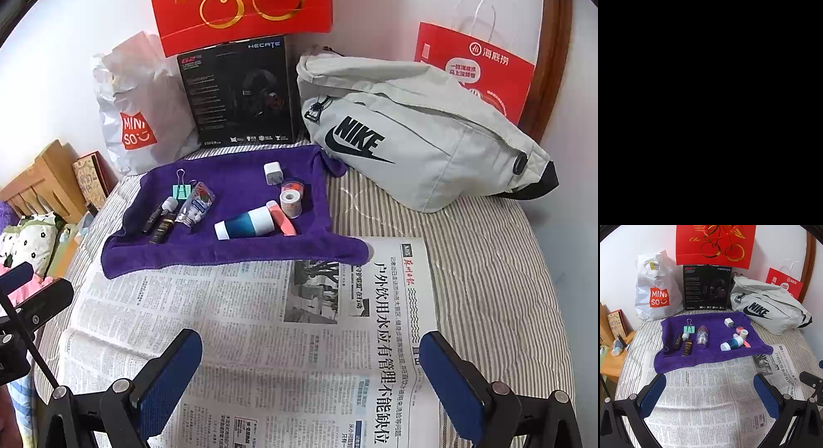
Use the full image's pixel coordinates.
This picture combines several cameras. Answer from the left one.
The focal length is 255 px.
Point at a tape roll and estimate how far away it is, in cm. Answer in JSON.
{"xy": [290, 202], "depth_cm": 33.9}
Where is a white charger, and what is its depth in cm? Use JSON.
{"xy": [272, 173], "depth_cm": 39.0}
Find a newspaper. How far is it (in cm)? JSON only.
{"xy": [288, 370], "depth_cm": 23.7}
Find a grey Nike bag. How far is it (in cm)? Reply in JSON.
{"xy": [410, 129], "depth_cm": 29.3}
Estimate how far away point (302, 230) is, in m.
0.347
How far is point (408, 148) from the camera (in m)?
0.301
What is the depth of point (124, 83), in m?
0.273
